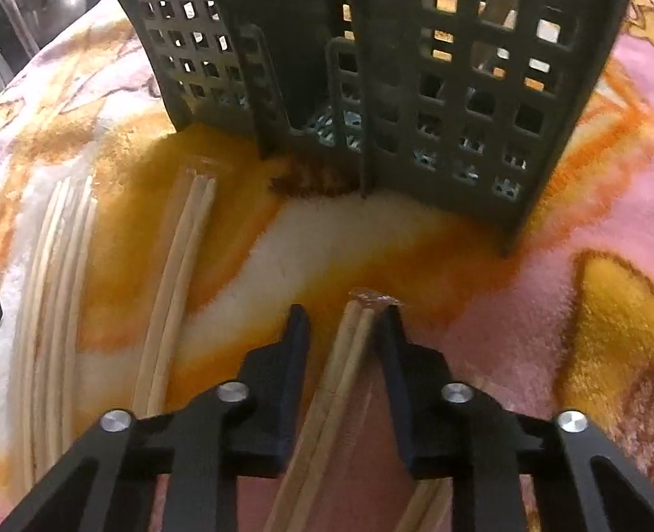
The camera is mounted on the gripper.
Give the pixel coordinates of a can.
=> Not in view
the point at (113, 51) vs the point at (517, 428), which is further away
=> point at (113, 51)
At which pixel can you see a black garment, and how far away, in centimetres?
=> Not in this picture
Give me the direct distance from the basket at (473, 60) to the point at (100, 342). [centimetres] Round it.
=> 16
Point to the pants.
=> Not found
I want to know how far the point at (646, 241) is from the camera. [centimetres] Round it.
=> 12
